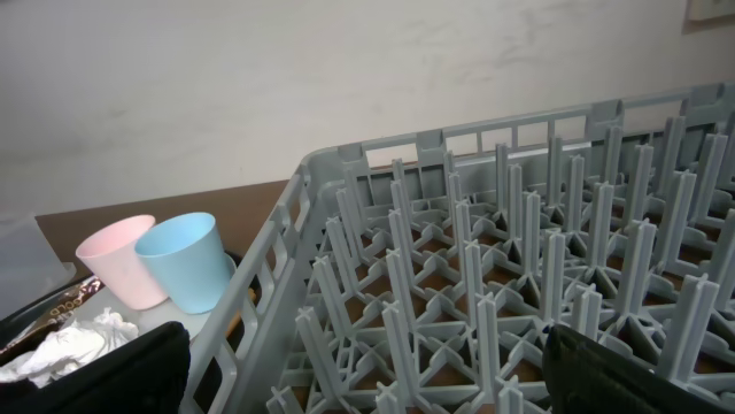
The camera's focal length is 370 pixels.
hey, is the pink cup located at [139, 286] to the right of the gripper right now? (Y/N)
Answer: N
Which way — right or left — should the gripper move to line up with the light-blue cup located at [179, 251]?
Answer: Left
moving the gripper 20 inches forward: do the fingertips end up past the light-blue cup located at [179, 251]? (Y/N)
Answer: Y
